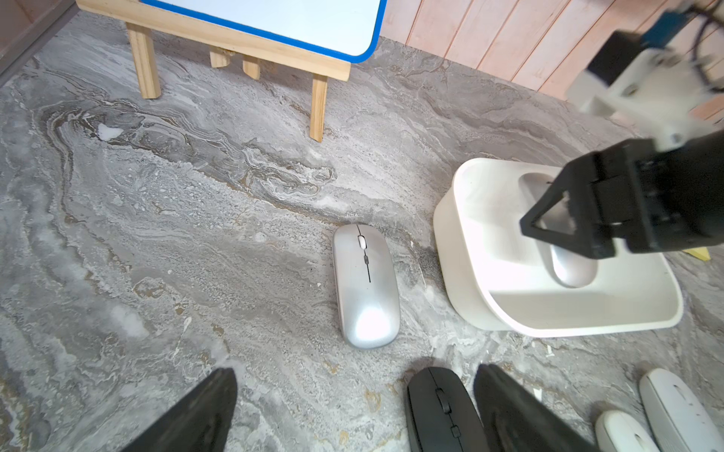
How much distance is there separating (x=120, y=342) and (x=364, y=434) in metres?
0.19

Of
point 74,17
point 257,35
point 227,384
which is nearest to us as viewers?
point 227,384

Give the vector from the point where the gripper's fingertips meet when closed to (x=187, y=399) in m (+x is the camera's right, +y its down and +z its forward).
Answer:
(-0.050, -0.004, -0.021)

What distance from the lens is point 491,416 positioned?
85 mm

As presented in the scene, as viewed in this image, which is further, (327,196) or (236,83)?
(236,83)

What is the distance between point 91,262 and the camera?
0.658 ft

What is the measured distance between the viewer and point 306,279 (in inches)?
9.24

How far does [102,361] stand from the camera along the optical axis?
17.8cm

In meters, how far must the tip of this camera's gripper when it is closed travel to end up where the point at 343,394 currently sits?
0.13

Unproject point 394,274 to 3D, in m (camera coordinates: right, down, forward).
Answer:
(0.037, 0.038, 0.239)

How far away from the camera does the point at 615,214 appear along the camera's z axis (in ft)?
0.47

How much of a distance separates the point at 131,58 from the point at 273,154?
194 mm

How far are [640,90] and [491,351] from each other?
0.22m

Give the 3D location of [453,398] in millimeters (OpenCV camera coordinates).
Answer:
(77, 123, 199)

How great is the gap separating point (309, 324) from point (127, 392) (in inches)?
5.10

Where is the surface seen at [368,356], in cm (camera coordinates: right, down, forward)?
(1.1, 10.2, 22.1)

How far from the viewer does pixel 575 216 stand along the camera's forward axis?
0.17 m

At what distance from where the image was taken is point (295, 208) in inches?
10.30

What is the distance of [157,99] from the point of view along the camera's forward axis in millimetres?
275

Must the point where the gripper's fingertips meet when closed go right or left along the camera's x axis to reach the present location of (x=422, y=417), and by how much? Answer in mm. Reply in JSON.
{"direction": "right", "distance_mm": 50}

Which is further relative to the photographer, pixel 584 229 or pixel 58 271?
pixel 58 271

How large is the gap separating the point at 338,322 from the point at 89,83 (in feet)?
1.13

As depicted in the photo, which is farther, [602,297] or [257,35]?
[602,297]

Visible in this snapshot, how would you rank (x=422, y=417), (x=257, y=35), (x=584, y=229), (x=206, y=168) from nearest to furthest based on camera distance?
(x=584, y=229) < (x=422, y=417) < (x=257, y=35) < (x=206, y=168)

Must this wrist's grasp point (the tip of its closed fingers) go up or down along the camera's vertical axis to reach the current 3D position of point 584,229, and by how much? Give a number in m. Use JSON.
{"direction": "up", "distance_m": 0.051}

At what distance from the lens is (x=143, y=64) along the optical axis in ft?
0.81

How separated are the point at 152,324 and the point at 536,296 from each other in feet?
1.20
